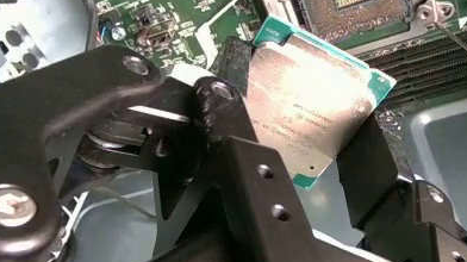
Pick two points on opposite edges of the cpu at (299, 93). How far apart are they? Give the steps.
True span ≈ 4.1 cm
Opposite edges: (252, 54), (350, 135)
Span in pixels = √((350 − 252)² + (135 − 54)²) = 127 px
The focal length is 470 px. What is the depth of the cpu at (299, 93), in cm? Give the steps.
Distance from the camera = focal length × true span ÷ span in pixels = 470 × 4.1 ÷ 127 = 15.2 cm
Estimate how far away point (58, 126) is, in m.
0.081
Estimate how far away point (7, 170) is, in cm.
6.7
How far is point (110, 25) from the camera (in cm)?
27.3
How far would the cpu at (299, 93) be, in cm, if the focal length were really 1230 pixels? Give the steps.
Distance from the camera = focal length × true span ÷ span in pixels = 1230 × 4.1 ÷ 127 = 39.7 cm
